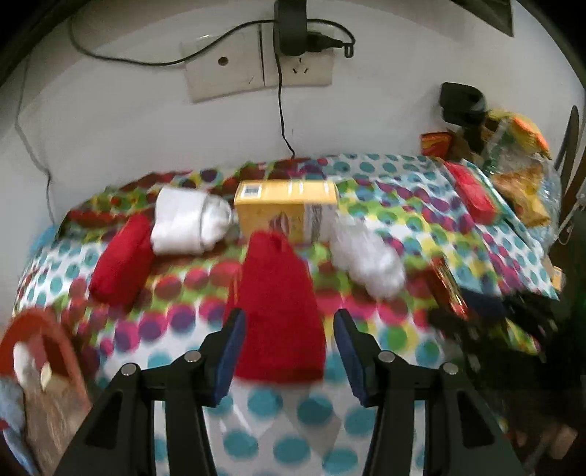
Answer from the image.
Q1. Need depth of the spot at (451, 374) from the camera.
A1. 0.057 m

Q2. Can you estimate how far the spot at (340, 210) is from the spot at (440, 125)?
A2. 0.289 m

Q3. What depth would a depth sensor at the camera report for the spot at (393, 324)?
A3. 0.158 m

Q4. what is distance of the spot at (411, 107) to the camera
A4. 0.260 m

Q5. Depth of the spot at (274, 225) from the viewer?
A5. 0.195 m

